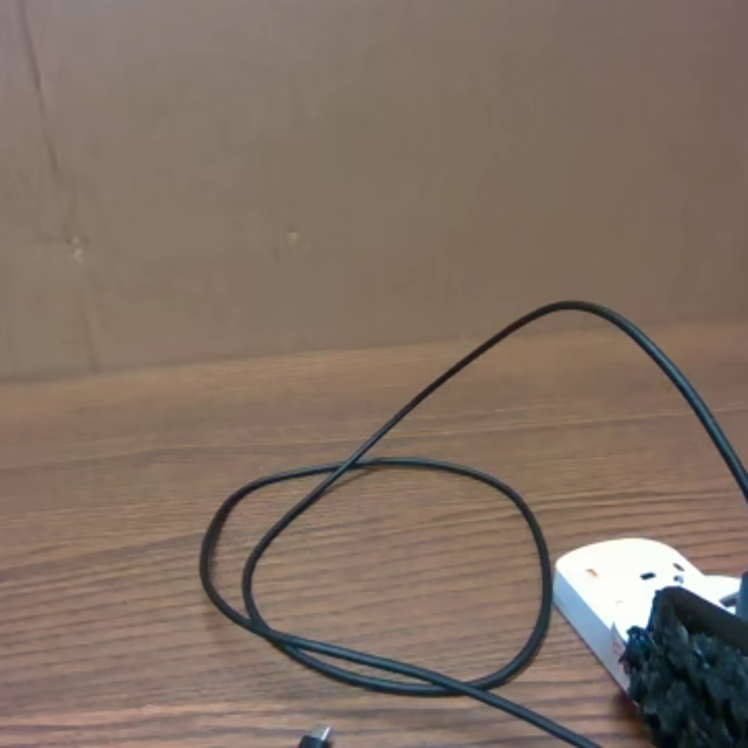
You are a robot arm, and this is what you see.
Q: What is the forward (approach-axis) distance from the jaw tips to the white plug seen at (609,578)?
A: Approximately 0.176 meters.
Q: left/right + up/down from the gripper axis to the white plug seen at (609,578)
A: It's 0.135 meters right and 0.149 meters down.
